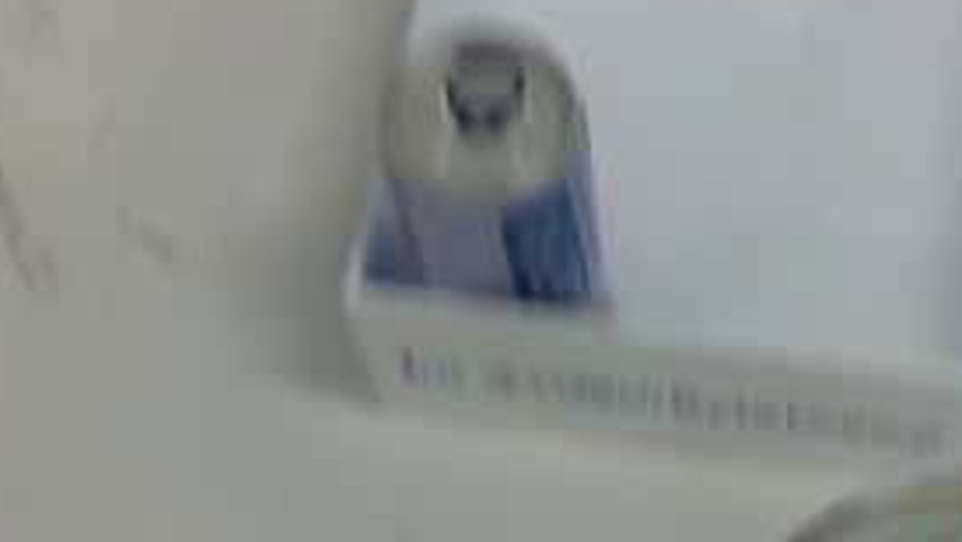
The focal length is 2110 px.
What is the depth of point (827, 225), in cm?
63.0
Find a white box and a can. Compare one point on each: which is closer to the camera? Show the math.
White box: pixel (918, 54), depth ≈ 65.1 cm
Can: pixel (484, 110), depth ≈ 50.0 cm
Comparison: 50.0 < 65.1
Closer: can
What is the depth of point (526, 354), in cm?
56.2
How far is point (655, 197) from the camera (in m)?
0.637
